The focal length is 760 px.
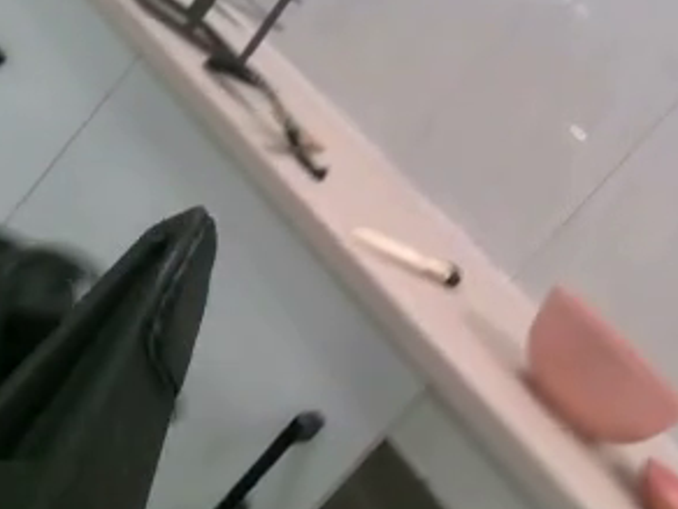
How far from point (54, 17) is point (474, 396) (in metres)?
0.578

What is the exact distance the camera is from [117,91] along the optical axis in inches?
27.40

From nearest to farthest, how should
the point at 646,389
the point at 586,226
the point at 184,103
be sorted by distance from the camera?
the point at 646,389, the point at 184,103, the point at 586,226

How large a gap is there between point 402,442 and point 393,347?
0.061 m

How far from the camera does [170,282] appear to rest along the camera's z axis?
0.109 metres

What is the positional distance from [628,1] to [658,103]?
0.173 m

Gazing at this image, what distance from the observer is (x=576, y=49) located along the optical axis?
109.5cm

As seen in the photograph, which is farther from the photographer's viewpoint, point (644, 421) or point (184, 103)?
point (184, 103)

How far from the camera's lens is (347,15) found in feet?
4.405

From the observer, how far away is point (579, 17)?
43.41 inches

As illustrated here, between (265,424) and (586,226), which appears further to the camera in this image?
(586,226)

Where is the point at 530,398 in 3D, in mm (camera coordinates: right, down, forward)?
(135, 102, 519)

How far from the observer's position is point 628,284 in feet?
3.244

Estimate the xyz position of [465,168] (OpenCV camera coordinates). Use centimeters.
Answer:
(19.7, -13.4, 115.7)

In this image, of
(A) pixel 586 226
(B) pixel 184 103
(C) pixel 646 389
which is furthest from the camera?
(A) pixel 586 226

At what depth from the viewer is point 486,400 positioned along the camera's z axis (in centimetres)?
45.0

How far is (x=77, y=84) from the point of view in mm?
733

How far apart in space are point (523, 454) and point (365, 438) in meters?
0.111

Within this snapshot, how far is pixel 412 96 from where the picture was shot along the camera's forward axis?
4.052ft

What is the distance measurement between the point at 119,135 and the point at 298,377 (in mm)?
288

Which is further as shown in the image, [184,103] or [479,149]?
[479,149]

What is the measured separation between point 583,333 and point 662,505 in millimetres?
129

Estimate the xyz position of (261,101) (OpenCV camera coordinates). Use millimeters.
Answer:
(-69, -140, 703)
